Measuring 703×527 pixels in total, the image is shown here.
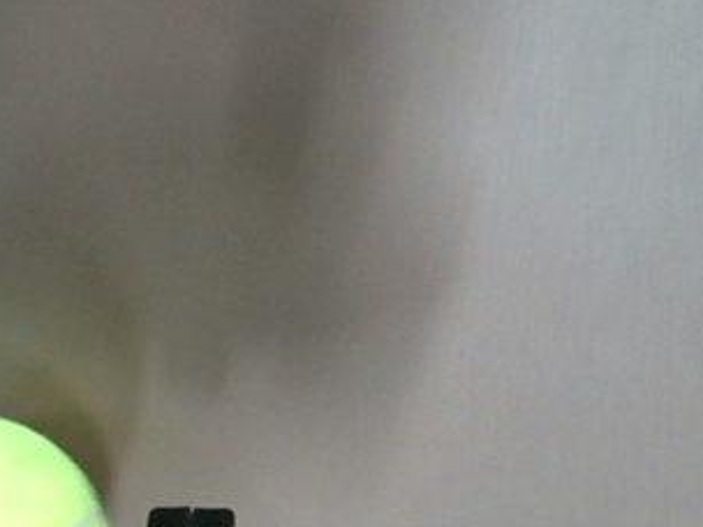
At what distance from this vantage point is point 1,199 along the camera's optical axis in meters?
0.189

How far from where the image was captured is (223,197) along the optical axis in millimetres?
186

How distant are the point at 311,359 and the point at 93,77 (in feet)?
0.249

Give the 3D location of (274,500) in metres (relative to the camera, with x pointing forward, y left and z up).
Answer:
(0.206, 0.018, -0.054)

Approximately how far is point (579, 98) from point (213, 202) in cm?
7.6

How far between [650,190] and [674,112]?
1.6cm

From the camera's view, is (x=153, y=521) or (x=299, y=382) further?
(x=299, y=382)

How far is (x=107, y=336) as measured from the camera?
0.197 metres

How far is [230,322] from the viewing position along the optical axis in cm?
19.4

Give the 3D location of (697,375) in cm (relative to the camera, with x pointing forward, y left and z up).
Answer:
(19.3, -7.0, -2.3)

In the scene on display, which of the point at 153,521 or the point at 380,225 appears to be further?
the point at 380,225

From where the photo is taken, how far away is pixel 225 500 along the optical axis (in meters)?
0.207

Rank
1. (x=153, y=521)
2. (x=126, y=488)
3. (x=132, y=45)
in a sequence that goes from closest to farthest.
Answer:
(x=153, y=521) < (x=132, y=45) < (x=126, y=488)

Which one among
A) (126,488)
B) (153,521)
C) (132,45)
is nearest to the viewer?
(153,521)

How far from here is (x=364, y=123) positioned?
7.12 inches

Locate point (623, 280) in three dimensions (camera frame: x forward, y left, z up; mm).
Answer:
(188, -54, -3)

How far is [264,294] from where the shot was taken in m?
0.192

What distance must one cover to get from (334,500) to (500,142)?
0.088 meters

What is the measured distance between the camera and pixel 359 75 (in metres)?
0.178

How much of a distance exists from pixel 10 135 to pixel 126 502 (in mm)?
90

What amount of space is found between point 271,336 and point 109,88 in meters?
0.063

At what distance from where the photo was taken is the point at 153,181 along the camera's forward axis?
0.186 metres
